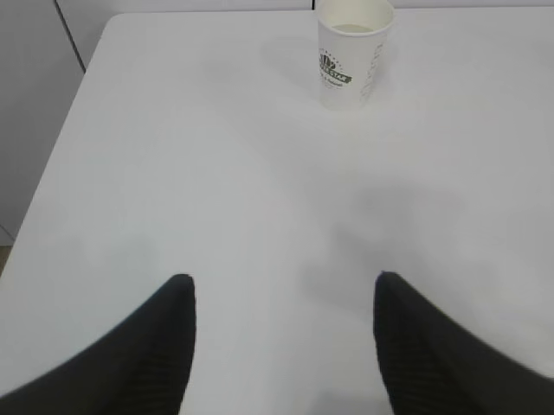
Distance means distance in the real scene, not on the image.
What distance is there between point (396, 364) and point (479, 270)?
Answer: Roughly 0.328 m
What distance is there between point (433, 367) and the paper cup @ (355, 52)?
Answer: Roughly 0.417 m
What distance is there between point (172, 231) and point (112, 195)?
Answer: Roughly 0.083 m
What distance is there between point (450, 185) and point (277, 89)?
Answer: Roughly 0.247 m
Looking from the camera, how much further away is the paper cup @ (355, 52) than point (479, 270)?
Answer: Roughly 0.064 m
